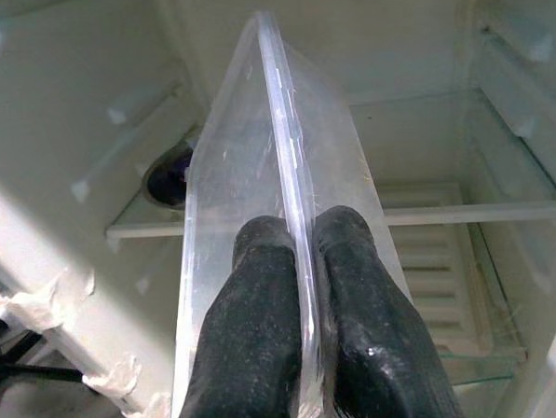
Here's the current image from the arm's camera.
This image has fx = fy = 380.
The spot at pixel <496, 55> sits 372 mm from the camera.
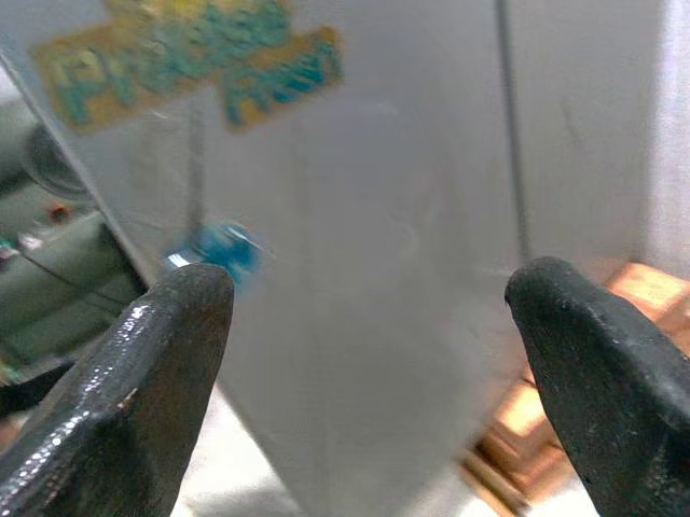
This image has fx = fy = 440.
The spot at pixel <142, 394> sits 61 mm from the camera.
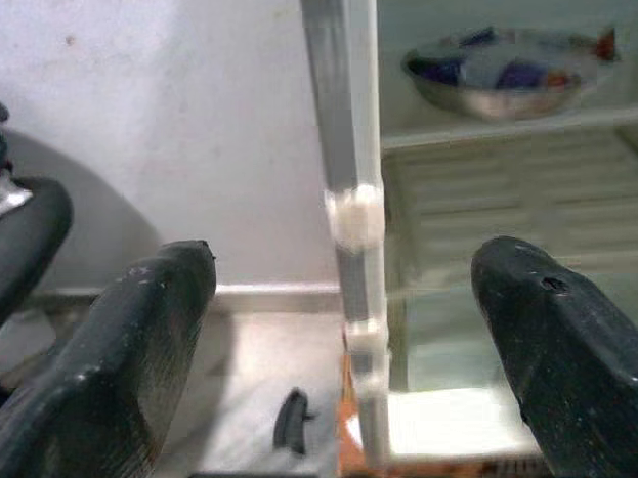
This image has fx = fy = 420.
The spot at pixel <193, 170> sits 812 mm from the camera.
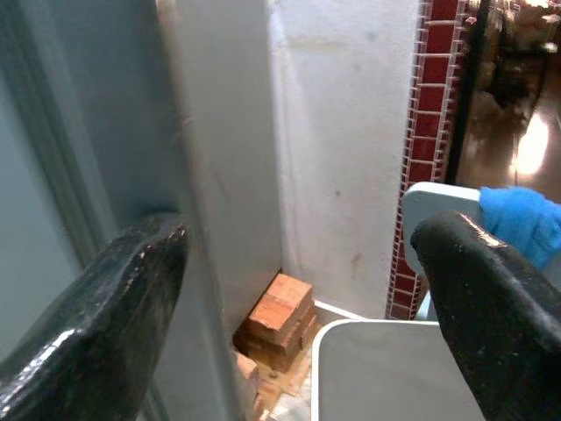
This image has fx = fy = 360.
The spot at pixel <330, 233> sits 955 mm from the camera.
